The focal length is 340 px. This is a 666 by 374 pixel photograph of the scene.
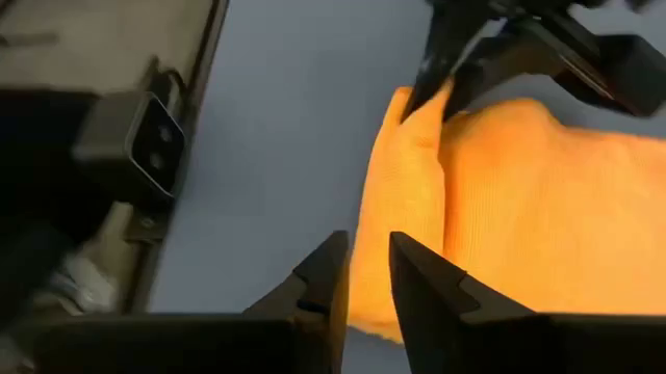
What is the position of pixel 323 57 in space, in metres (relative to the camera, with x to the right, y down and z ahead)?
(-0.010, -0.106, 0.274)

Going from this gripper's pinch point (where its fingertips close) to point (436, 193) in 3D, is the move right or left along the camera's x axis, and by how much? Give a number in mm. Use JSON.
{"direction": "right", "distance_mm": 43}

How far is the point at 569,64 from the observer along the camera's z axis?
0.577ft

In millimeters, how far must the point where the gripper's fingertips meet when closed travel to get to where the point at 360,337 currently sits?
70

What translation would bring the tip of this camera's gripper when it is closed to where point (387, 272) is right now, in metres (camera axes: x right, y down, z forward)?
(0.014, 0.021, 0.051)

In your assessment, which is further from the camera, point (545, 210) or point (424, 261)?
point (545, 210)

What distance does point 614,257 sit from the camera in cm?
17.7

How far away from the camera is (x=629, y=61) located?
0.167m

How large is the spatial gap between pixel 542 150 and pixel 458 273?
0.549ft

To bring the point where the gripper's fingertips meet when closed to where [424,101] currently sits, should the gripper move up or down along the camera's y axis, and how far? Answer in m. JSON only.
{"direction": "up", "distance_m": 0.070}

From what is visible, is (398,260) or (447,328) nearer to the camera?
(447,328)

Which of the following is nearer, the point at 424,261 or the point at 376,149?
the point at 424,261

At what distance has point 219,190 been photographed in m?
0.200

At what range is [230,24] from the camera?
0.294 meters

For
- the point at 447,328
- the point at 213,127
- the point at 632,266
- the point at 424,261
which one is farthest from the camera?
the point at 213,127

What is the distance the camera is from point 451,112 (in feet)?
0.667

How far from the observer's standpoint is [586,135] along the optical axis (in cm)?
21.4

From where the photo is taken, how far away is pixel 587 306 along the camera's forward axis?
0.163 m

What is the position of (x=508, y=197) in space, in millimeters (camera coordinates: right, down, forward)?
(98, 5, 190)

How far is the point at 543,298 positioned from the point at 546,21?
14.0cm

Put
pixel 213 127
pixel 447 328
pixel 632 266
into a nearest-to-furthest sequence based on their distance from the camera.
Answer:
pixel 447 328 → pixel 632 266 → pixel 213 127

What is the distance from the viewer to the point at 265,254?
0.179 metres

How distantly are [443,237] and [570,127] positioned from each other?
5.32 inches

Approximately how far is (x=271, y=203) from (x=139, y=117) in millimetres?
79

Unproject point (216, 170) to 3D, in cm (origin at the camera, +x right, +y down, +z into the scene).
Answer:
(-7.2, -1.1, 20.7)

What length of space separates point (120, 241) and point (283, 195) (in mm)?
90

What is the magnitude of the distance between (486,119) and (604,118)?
100mm
